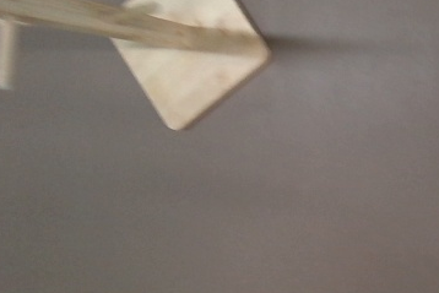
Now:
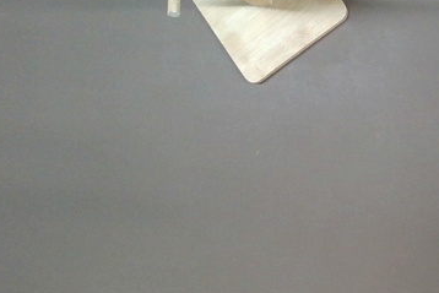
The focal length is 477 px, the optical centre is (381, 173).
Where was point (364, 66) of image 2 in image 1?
[288, 113]
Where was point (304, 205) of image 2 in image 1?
[232, 260]
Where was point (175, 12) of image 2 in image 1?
[4, 85]
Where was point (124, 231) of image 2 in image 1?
[61, 276]
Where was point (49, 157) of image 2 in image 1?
out of view
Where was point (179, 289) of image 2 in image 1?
out of view
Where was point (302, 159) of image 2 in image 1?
[227, 212]
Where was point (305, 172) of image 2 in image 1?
[232, 225]
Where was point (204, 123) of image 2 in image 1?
[131, 170]
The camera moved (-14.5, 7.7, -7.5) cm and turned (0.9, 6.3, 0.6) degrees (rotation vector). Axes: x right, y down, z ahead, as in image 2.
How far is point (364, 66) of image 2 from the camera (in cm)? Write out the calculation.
In image 1: (288, 113)
Lens distortion: small
Corrected for the turn = (288, 113) rotated by (-0.9, -6.3, -0.6) degrees = (232, 120)
Parallax in x = 232 - 364 = -132 px
Pixels from centre = 232 - 381 = -149 px
Depth = (focal length · move right - pixels from centre · move ahead) / parallax = (477 · (-14.5) - (-149) · (-7.5)) / (-132) = (-6916.5 - 1117.5) / (-132) = -8034 / (-132) = 60.9 cm
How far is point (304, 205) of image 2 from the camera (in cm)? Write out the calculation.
In image 1: (232, 260)
Lens distortion: small
Corrected for the turn = (232, 260) rotated by (-0.9, -6.3, -0.6) degrees = (173, 274)
Parallax in x = 173 - 304 = -131 px
Pixels from centre = 173 - 381 = -208 px
Depth = (focal length · move right - pixels from centre · move ahead) / parallax = (477 · (-14.5) - (-208) · (-7.5)) / (-131) = (-6916.5 - 1560) / (-131) = -8476.5 / (-131) = 64.7 cm
